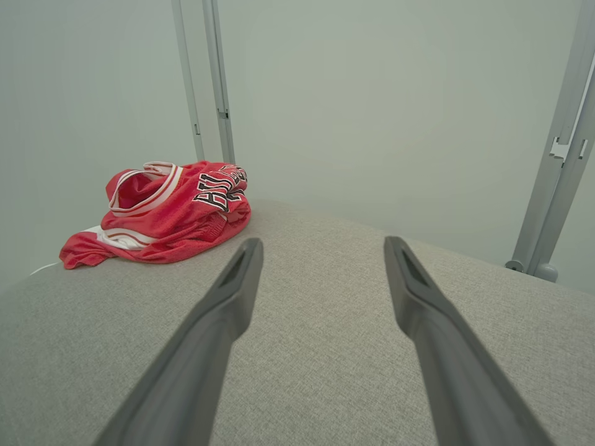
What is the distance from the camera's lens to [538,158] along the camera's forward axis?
0.556m

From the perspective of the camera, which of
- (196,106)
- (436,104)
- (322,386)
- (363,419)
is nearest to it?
(363,419)

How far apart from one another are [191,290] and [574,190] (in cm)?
68.6

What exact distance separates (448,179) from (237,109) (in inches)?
29.86

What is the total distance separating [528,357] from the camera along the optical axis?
25.3 cm

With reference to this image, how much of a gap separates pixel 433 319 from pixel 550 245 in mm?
710

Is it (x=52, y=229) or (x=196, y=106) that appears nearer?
(x=52, y=229)

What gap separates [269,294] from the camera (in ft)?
1.156

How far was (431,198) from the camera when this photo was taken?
72.4 centimetres

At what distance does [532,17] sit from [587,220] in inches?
15.20

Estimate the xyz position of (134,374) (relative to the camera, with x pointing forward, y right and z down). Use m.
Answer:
(0.276, -0.145, 0.136)

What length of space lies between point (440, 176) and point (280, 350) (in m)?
0.584

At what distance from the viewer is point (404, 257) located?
0.095m

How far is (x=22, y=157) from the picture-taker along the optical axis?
769 millimetres

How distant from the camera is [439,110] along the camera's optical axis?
0.650 meters

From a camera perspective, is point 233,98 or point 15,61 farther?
point 233,98

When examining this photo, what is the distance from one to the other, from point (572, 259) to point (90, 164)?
1203 mm

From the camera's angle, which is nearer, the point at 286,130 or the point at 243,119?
the point at 286,130

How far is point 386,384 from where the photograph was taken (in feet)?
0.786

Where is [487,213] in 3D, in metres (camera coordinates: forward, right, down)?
(0.648, 0.417, -0.020)

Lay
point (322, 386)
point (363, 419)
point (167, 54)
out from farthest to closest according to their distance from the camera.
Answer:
point (167, 54) > point (322, 386) > point (363, 419)

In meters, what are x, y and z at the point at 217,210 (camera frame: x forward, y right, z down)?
(0.445, -0.114, -0.018)

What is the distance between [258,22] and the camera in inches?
35.71
